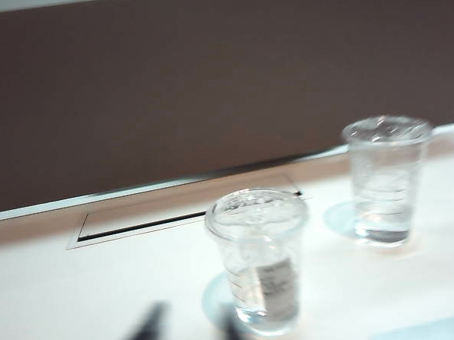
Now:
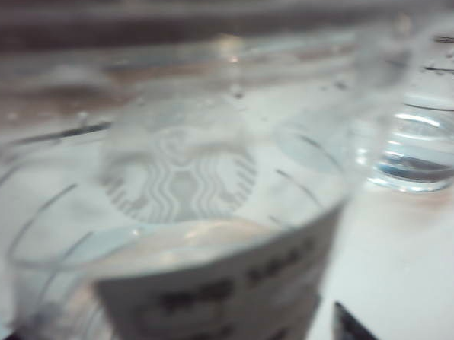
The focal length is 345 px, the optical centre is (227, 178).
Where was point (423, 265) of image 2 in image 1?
[368, 276]
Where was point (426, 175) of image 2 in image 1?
[390, 240]
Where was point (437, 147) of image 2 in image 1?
[391, 227]
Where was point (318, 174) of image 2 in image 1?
[339, 236]
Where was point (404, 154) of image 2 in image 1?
[376, 229]
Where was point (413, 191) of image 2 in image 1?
[383, 247]
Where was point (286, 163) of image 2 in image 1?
[325, 229]
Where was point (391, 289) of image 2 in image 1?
[349, 283]
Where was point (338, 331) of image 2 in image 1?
on the gripper
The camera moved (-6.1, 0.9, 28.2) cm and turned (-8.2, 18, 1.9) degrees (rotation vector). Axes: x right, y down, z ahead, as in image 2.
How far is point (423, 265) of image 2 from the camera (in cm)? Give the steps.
Same point in image 1: (368, 276)
Lens distortion: small
Without the rotation = (368, 276) rotated by (8.2, -18, -1.9) degrees = (252, 216)
Disparity in x = 252 - 423 = -171 px
Pixels from centre = 252 - 227 = 25 px
Depth = (focal length × move right - pixels from centre × move ahead) / disparity = (345 × (-6.1) - 25 × 28.2) / (-171) = (-2104.5 - 705) / (-171) = -2809.5 / (-171) = 16.4 cm
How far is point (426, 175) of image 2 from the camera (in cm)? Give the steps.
Same point in image 1: (390, 240)
Lens distortion: small
Without the rotation = (390, 240) rotated by (8.2, -18, -1.9) degrees = (271, 183)
Disparity in x = 271 - 426 = -155 px
Pixels from centre = 271 - 227 = 44 px
Depth = (focal length × move right - pixels from centre × move ahead) / disparity = (345 × (-6.1) - 44 × 28.2) / (-155) = (-2104.5 - 1240.8) / (-155) = -3345.3 / (-155) = 21.6 cm
